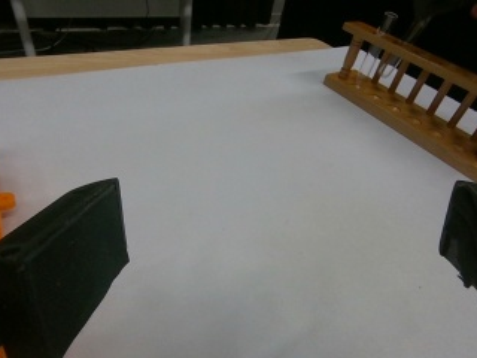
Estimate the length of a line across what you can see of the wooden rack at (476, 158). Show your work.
Actual span: about 8.9 cm
Opposite edges: (416, 142), (451, 64)
Span in pixels = sqrt((451 - 416)^2 + (142 - 64)^2) = 85 px
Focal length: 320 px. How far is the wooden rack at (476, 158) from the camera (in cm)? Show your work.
Distance from the camera = focal length * actual span / span in pixels = 320 * 8.9 / 85 = 33.5 cm
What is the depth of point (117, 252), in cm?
8.1
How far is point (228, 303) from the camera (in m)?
0.192
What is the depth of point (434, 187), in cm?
32.3
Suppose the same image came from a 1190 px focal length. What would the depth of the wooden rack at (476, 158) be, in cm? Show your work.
Distance from the camera = focal length * actual span / span in pixels = 1190 * 8.9 / 85 = 124.6 cm
